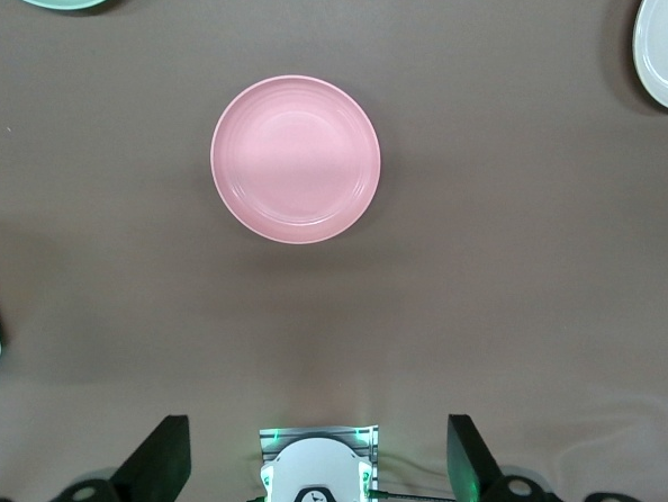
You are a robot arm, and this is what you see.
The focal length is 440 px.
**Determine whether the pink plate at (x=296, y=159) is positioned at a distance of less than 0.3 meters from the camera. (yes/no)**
No

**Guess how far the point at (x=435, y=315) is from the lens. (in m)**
0.627

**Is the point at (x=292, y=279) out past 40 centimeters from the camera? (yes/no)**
Yes

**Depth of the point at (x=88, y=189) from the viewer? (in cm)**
54.5

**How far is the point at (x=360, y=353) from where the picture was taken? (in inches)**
25.6

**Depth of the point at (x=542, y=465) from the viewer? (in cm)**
75.2

